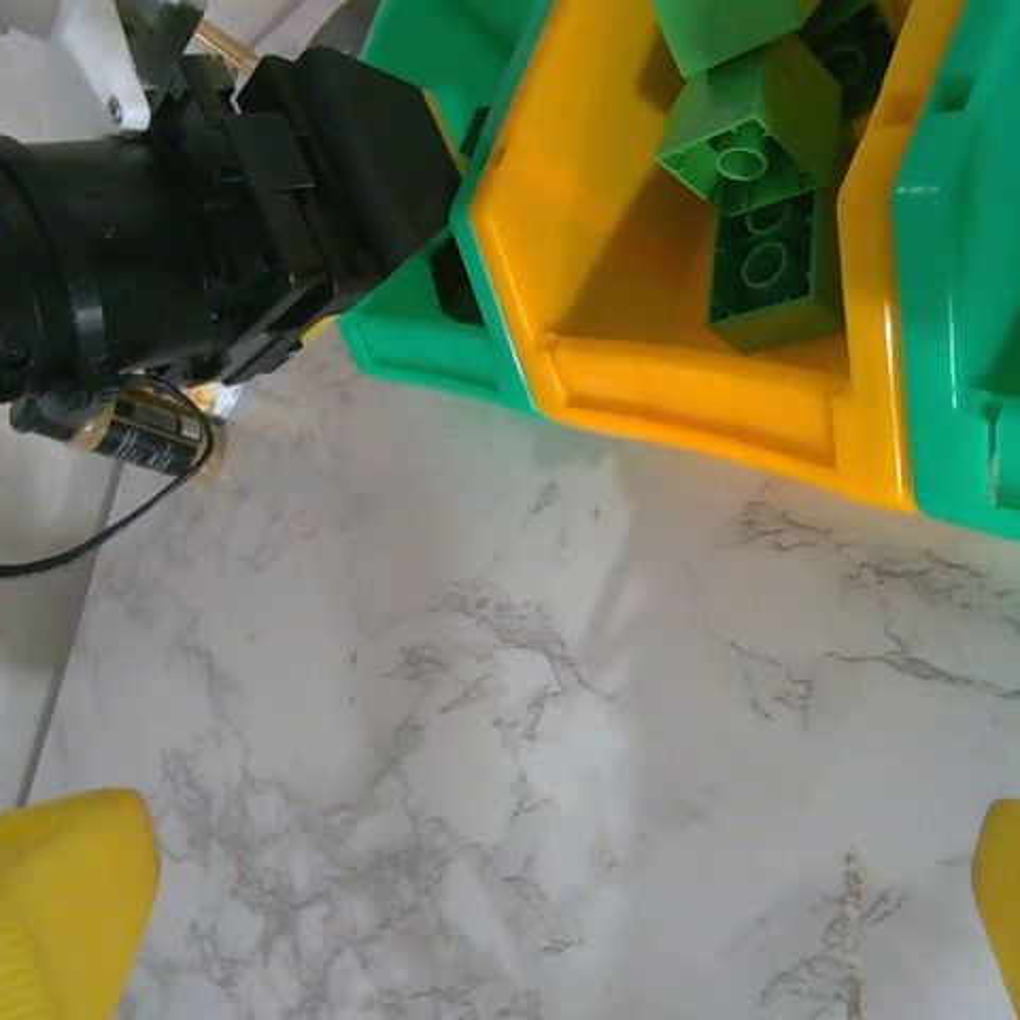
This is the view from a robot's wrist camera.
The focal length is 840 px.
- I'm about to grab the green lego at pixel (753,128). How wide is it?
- Approx. 44 millimetres
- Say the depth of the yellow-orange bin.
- Approx. 244 millimetres
